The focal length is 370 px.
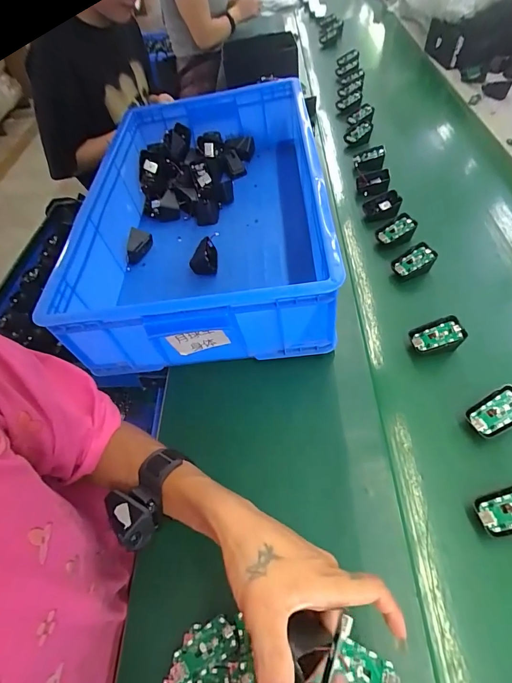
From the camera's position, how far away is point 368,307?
613mm

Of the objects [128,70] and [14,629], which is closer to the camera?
[14,629]

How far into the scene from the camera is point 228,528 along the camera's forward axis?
290 millimetres

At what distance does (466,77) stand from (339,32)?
2.571ft

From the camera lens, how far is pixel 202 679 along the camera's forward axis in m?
0.350

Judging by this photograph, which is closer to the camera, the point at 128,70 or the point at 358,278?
the point at 358,278

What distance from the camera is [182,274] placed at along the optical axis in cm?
68.9

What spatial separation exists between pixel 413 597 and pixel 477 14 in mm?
1659

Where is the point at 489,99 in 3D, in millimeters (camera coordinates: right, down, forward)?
(672, -696, 1071)

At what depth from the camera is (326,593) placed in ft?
0.866

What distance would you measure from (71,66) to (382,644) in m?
1.346

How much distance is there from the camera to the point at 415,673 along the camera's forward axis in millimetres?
332

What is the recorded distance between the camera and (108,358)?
0.546 meters

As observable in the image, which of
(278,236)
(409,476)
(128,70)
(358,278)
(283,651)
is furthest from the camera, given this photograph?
(128,70)

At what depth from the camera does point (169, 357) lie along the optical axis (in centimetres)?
55.1

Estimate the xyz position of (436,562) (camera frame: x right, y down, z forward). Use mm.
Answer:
(189, 232, 391)

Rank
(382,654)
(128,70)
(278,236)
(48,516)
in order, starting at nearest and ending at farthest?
(48,516), (382,654), (278,236), (128,70)

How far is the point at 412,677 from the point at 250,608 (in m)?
0.202

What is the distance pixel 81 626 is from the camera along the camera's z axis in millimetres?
306

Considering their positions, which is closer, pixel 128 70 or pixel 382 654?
pixel 382 654

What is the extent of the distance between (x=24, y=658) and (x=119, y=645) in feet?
0.579

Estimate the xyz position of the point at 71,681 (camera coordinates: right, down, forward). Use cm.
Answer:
(-14.8, 27.2, 29.8)

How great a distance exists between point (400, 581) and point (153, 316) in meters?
0.392
